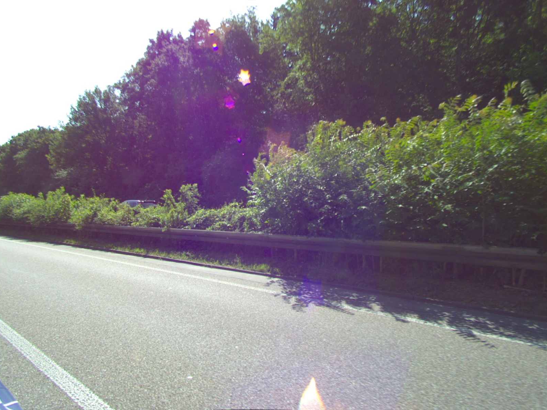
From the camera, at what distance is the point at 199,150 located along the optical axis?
36522 mm

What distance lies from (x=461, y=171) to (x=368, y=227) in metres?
1.73

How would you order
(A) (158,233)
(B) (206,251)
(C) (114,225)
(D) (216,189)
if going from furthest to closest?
(D) (216,189) > (C) (114,225) > (A) (158,233) > (B) (206,251)

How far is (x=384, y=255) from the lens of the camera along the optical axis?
6.39m

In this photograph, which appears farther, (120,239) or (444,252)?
(120,239)

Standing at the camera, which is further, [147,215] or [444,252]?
[147,215]

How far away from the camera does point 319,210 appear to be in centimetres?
670

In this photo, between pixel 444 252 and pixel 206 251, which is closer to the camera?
pixel 444 252

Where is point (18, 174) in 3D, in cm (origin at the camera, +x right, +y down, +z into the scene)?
(-5655, -657, 7243)

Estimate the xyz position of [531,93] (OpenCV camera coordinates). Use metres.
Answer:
(3.77, -1.59, 5.23)

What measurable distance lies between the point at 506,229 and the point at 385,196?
6.22ft

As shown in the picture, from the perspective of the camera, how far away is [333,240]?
6953mm

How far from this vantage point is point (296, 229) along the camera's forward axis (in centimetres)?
786

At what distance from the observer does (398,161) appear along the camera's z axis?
770 centimetres

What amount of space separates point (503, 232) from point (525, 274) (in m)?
0.68

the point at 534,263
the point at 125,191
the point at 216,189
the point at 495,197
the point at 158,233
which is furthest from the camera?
the point at 125,191

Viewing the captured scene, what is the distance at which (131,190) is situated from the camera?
43473mm

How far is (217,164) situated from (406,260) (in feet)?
88.3

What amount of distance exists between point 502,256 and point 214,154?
32282 mm

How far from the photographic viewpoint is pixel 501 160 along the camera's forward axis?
5459mm

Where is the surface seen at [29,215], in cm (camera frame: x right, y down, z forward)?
(-1301, 55, 1749)

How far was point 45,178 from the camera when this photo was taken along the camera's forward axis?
68.3 metres

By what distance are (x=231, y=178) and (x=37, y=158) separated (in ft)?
189
